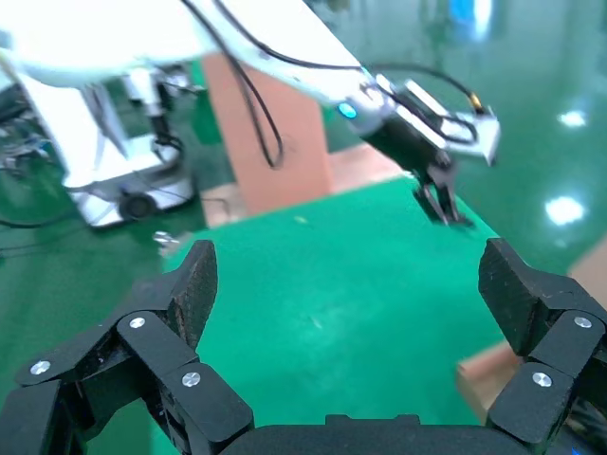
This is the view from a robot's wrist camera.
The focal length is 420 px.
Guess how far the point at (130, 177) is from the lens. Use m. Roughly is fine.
around 1.65 meters

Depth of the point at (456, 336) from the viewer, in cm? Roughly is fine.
around 53 centimeters

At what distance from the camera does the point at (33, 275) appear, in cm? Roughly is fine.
around 163 centimeters

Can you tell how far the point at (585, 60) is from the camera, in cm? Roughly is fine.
around 210 centimeters

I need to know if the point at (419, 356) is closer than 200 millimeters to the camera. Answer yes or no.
no

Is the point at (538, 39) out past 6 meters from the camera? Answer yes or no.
no

